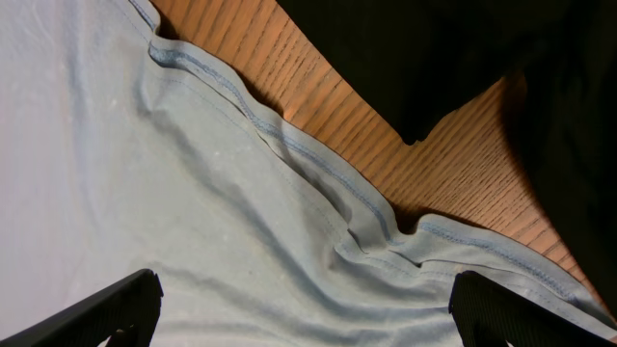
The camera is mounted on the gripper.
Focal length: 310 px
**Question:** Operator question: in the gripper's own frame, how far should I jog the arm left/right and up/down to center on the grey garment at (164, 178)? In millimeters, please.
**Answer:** Left 110 mm, then down 33 mm.

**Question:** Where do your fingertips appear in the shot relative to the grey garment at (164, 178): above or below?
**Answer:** Below.

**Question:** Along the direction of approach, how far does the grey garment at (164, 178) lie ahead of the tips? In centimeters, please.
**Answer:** 14.3 cm.

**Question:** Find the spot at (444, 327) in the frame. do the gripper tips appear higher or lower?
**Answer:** Higher.

